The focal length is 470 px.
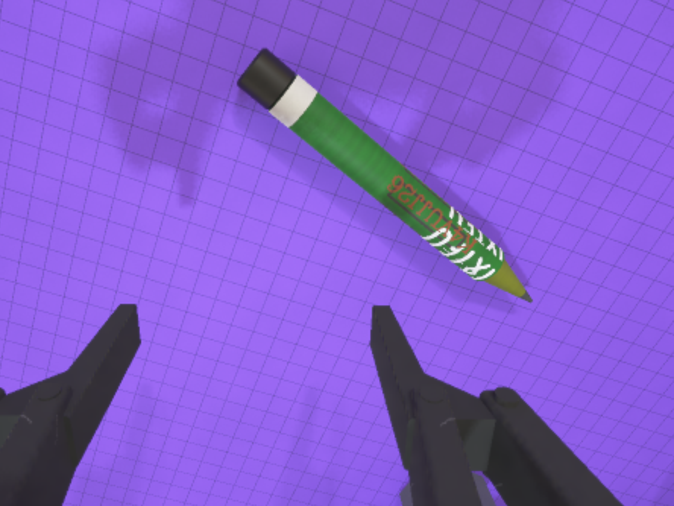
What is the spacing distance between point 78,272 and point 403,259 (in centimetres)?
13.4

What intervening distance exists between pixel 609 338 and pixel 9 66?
26.6 cm

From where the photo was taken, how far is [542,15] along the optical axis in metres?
0.163

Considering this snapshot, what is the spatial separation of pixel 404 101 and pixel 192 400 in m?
0.161

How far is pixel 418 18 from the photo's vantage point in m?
0.158

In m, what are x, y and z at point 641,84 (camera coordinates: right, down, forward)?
(0.108, -0.061, 0.177)

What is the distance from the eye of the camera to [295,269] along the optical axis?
19.5 centimetres

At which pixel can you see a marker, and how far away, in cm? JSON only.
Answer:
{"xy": [375, 170], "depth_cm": 16.4}

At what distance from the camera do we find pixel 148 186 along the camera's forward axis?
0.172 meters

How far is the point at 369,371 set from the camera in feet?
0.728

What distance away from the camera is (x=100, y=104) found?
0.515 feet

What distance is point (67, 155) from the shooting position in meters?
0.164

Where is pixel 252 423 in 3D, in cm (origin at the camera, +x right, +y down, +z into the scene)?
(-4.1, 8.0, 22.9)

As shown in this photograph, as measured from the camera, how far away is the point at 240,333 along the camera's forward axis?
0.206 meters
